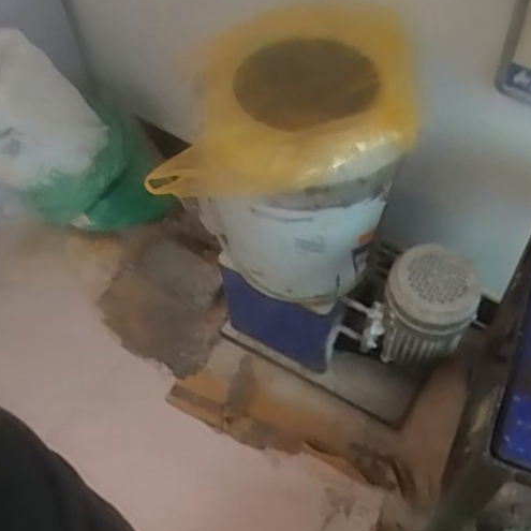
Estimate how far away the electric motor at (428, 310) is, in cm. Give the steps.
Opposite edges: (368, 310), (477, 310)
Actual size ≈ 21.7 cm
Size in the image = 477 - 368 = 109 px
Focal length ≈ 630 px
Depth = focal length × actual size / size in the image = 630 × 21.7 / 109 = 125.4 cm
